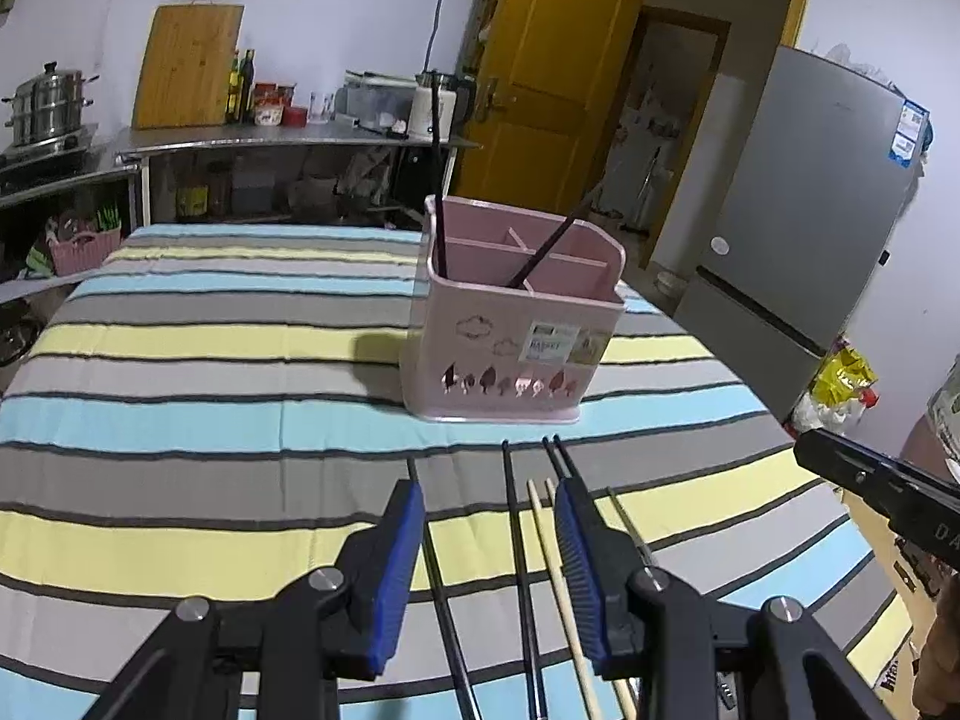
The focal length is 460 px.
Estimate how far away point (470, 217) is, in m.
0.343
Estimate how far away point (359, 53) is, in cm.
137.0
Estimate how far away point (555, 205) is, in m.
2.098
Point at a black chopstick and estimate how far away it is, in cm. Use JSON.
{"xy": [536, 696], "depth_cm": 18.6}
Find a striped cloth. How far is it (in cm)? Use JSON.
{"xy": [205, 421], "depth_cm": 26.9}
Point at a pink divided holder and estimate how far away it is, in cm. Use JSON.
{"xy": [494, 354], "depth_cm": 31.7}
